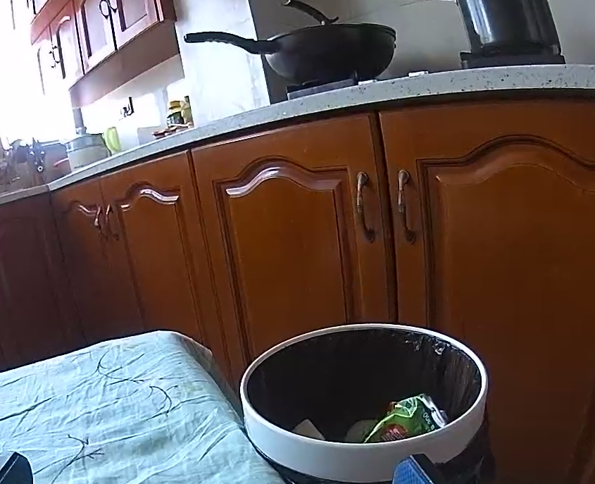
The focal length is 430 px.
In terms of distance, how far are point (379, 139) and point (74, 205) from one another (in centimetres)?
113.8

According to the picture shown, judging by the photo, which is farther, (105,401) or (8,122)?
(8,122)

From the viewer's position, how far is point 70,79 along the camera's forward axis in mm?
1745

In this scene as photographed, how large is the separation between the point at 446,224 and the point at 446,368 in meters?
0.308

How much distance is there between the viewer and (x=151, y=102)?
1859 mm

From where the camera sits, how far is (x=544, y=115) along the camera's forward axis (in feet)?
1.649

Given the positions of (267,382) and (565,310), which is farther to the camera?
(565,310)

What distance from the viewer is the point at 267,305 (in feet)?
2.965

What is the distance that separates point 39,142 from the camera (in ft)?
5.725

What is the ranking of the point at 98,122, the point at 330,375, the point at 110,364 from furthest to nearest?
the point at 98,122 > the point at 110,364 > the point at 330,375

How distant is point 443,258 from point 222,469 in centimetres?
49.3

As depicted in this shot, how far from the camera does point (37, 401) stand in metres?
0.384

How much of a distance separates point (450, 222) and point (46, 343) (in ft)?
4.979

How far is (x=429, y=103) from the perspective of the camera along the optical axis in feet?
1.968

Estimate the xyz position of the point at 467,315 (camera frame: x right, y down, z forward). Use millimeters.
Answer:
(269, 102, 639)

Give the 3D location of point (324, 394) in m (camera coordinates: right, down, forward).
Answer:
(0.030, 0.149, 0.414)

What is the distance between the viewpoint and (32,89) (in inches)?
77.12

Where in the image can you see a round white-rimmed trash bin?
[362,442]
